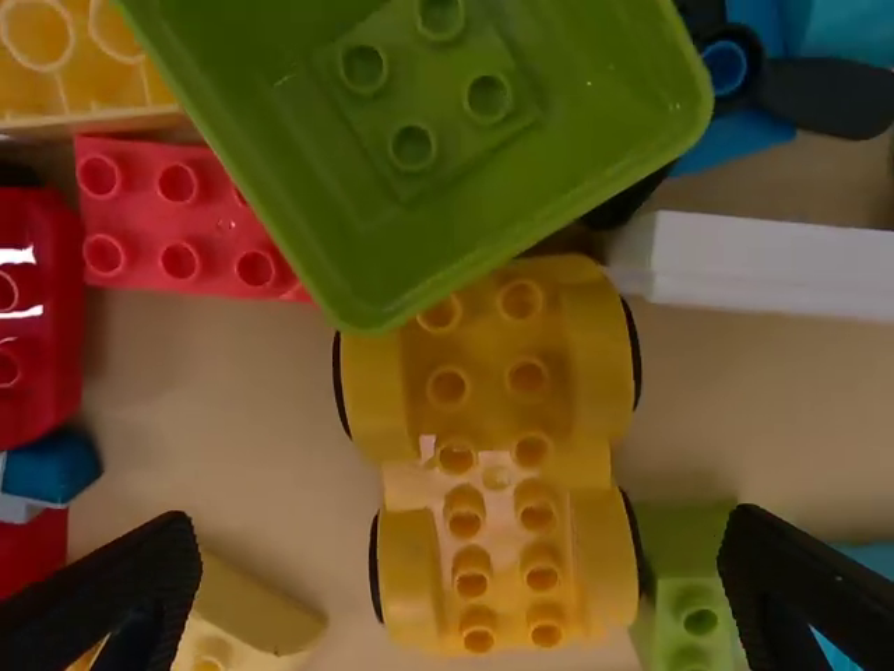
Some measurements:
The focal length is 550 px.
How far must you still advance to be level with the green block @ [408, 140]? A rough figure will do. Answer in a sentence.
Projected onto the approach axis, the distance from the fingertips to the green block @ [408, 140] comes to 0.04 metres.
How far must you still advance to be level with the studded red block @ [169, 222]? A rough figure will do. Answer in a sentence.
Projected onto the approach axis, the distance from the fingertips to the studded red block @ [169, 222] comes to 0.05 metres.
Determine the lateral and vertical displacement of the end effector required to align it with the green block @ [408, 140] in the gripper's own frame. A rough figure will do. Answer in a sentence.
To center the green block @ [408, 140] on the tool axis, the gripper moves 0.01 metres left and 0.06 metres up.
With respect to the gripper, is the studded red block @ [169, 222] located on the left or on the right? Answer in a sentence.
To bring the tool in line with the studded red block @ [169, 222], nudge it left.
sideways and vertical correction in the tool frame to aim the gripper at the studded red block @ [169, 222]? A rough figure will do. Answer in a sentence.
Aligning the claw with the studded red block @ [169, 222] in the tool frame takes 0.06 metres left and 0.04 metres up.
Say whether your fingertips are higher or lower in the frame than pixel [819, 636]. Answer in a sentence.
The fingertips are higher in the frame.
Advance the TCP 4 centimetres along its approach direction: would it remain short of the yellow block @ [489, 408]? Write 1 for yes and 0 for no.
0
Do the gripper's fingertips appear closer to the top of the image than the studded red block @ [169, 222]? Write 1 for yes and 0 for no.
0.
